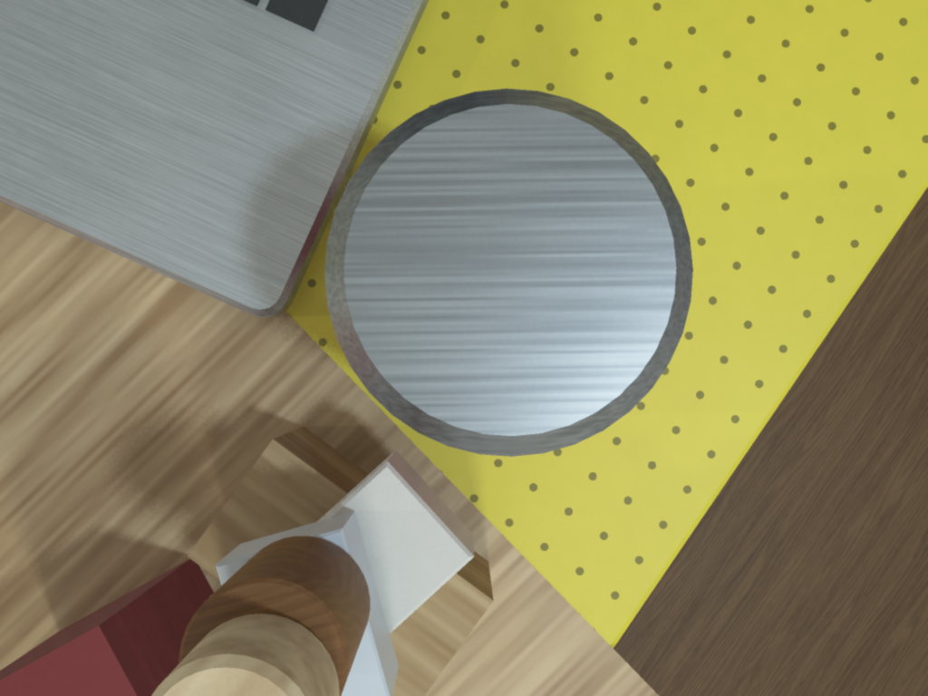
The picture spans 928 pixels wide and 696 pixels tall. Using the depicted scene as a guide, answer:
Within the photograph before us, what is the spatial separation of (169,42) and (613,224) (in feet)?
0.58

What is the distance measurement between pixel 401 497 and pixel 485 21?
15.9 cm

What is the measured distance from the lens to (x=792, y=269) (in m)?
0.27

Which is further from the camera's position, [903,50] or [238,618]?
[903,50]

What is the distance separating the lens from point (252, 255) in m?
0.26

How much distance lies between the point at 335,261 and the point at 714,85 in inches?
6.82

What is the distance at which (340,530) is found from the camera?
17.7cm

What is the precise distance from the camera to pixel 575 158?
14.8 cm

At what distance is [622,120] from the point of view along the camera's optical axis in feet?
0.89

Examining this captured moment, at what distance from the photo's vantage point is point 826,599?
96.0cm

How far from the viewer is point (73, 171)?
0.846 ft

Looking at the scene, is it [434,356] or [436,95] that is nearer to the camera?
[434,356]

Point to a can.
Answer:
(508, 272)

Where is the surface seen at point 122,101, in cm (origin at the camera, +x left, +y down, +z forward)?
(10.4, -7.5, 25.8)

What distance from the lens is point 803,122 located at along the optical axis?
271mm

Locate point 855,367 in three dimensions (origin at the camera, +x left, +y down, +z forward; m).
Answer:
(-0.445, 0.022, 0.964)

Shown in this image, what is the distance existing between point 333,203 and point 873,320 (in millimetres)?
864
